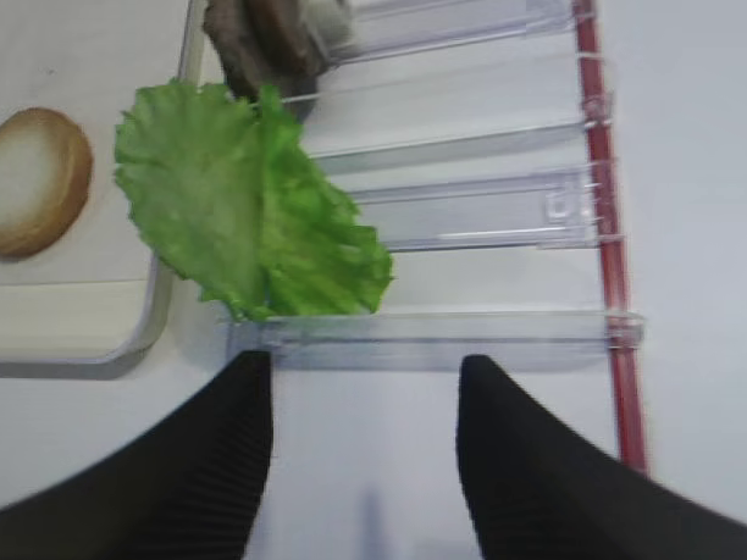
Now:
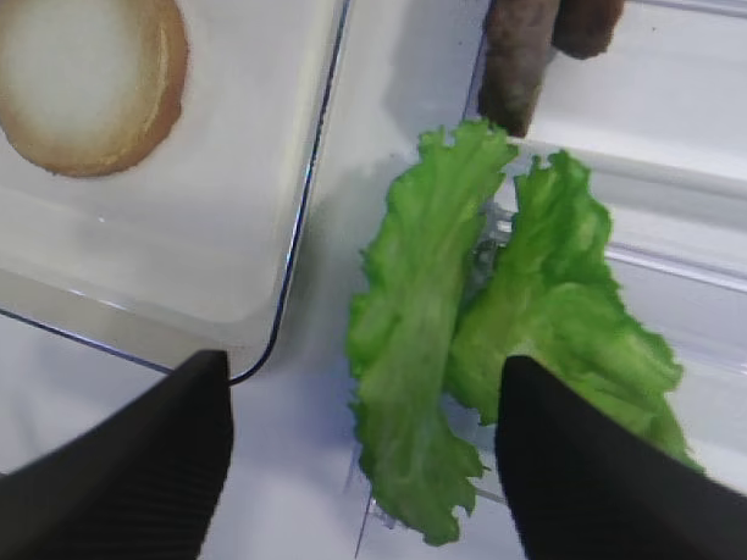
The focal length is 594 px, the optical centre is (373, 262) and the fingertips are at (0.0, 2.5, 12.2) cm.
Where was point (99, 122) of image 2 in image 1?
[27, 209]
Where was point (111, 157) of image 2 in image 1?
[37, 229]
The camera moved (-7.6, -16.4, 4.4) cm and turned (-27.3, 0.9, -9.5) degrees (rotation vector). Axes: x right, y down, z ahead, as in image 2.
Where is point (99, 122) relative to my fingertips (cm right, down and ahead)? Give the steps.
Match in image 1: (27, 209)
Lens distortion: small
Without the rotation = (27, 209) rotated by (27.3, -0.9, 9.5) degrees = (-17, -193)
Parallax in y = -193 − 122 = -315 px
Pixels from centre = -193 − 262 = -455 px
Depth = (focal length × move down − pixels from centre × move ahead) ÷ parallax = (594 × (-16.4) − (-455) × 4.4) ÷ (-315) = (-9741.6 − (-2002)) ÷ (-315) = -7739.6 ÷ (-315) = 24.6 cm
Right of the camera ≈ -11.2 cm
Down from the camera ≈ -5.7 cm
From the fingertips = (right, down, depth) − fingertips = (-11.2, -5.7, 24.6) − (0.0, 2.5, 12.2) = (-11.2, -8.2, 12.4) cm
If I closed now, would that point be between the fingertips? no
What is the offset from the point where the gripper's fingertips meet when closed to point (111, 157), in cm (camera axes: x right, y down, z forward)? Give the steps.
Match in image 1: (37, 229)
Lens distortion: small
Without the rotation = (37, 229) rotated by (27.3, -0.9, 9.5) degrees = (-2, -162)
Parallax in y = -162 − 157 = -319 px
Pixels from centre = -162 − 262 = -424 px
Depth = (focal length × move down − pixels from centre × move ahead) ÷ parallax = (594 × (-16.4) − (-424) × 4.4) ÷ (-319) = (-9741.6 − (-1865.6)) ÷ (-319) = -7876 ÷ (-319) = 24.7 cm
Right of the camera = (x − centre x) × depth ÷ focal length = (111 − 373) × 24.7 ÷ 594 = -10.9 cm
Down from the camera = (y − centre y) × depth ÷ focal length = (157 − 262) × 24.7 ÷ 594 = -4.4 cm
From the fingertips = (right, down, depth) − fingertips = (-10.9, -4.4, 24.7) − (0.0, 2.5, 12.2) = (-10.9, -6.9, 12.5) cm
If I closed now, would that point be between the fingertips? no
